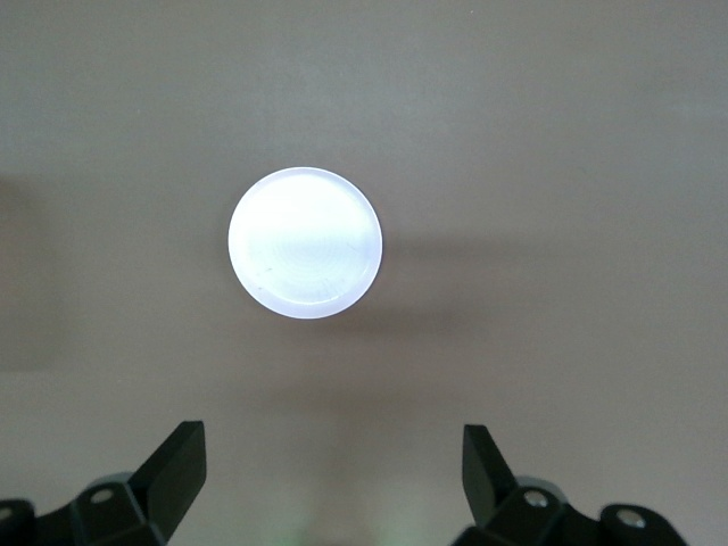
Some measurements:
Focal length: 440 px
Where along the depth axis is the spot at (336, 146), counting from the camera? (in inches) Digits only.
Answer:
20.5
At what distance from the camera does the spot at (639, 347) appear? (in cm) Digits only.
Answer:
57.6
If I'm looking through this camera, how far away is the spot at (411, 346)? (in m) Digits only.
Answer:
0.576
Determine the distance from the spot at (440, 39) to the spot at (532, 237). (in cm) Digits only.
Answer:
25.7
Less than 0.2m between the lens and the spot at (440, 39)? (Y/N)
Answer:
N
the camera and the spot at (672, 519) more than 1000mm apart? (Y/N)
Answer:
N
